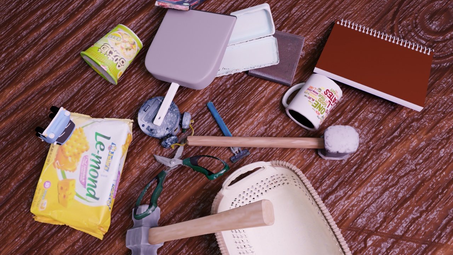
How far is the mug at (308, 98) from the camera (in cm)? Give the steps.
Edges: (328, 77), (294, 122)
True span across the view ≈ 11.4 cm
Apparent span = √((328 - 294)² + (122 - 77)²) = 56 px
Focal length ≈ 320 px
Distance = focal length · true span / apparent span = 320 · 11.4 / 56 = 65.1 cm
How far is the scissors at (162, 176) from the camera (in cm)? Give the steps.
Edges: (133, 216), (227, 164)
True span across the view ≈ 20.4 cm
Apparent span = √((227 - 133)² + (216 - 164)²) = 107 px
Distance = focal length · true span / apparent span = 320 · 20.4 / 107 = 61.0 cm
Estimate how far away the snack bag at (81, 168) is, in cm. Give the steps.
Edges: (103, 118), (74, 229)
True span across the view ≈ 23.8 cm
Apparent span = √((103 - 74)² + (229 - 118)²) = 115 px
Distance = focal length · true span / apparent span = 320 · 23.8 / 115 = 66.2 cm
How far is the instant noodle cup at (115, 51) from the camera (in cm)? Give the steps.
Edges: (131, 30), (95, 71)
True span across the view ≈ 12.2 cm
Apparent span = √((131 - 95)² + (71 - 30)²) = 55 px
Distance = focal length · true span / apparent span = 320 · 12.2 / 55 = 71.0 cm
